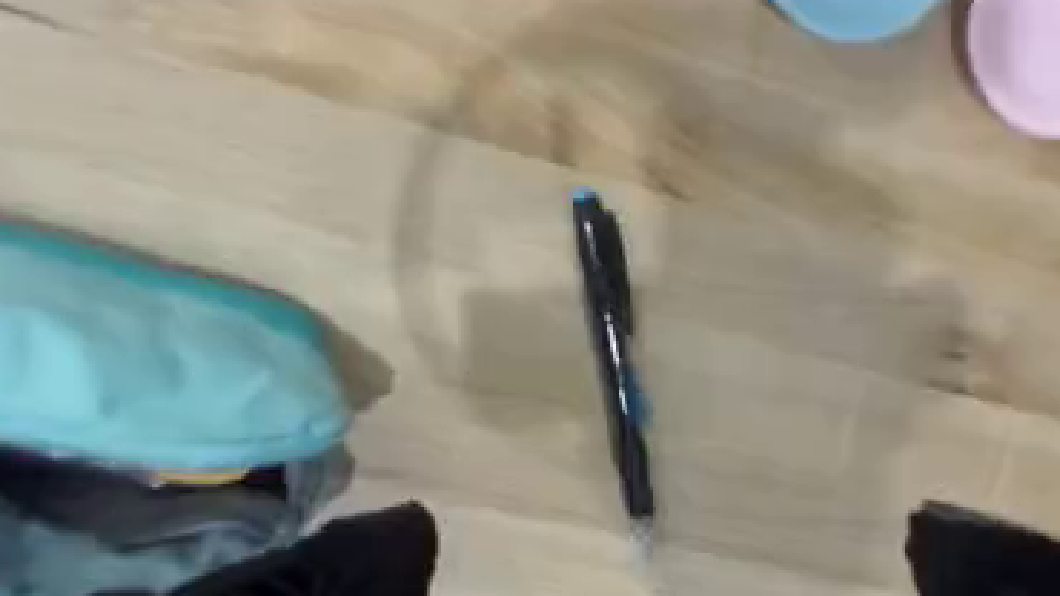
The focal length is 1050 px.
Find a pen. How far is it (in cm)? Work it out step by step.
Pixel: (614, 391)
Edge pixels: (589, 191), (649, 527)
Span in pixels = sqrt((649 - 589)^2 + (527 - 191)^2) = 341 px
True span ≈ 13.2 cm
Depth = focal length * true span / span in pixels = 1050 * 13.2 / 341 = 40.6 cm
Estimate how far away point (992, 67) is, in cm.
38.9
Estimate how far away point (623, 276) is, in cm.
39.5
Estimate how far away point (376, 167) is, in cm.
37.8
